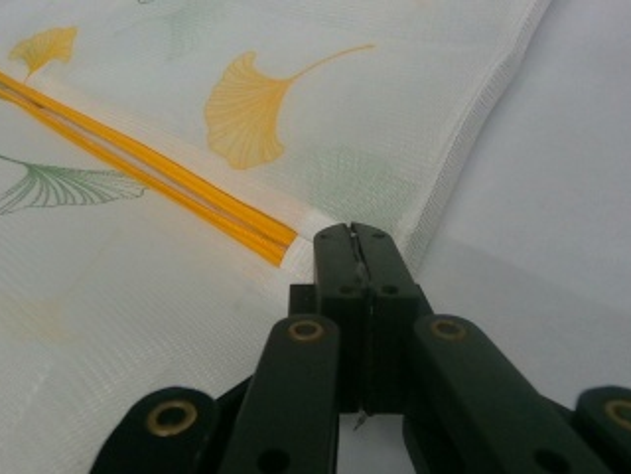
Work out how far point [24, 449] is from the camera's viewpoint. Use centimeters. 11.4
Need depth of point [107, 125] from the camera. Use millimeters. 176
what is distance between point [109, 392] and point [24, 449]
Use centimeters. 2.8
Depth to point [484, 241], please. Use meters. 0.110
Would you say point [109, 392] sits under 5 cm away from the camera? No.
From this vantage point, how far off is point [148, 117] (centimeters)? 17.0
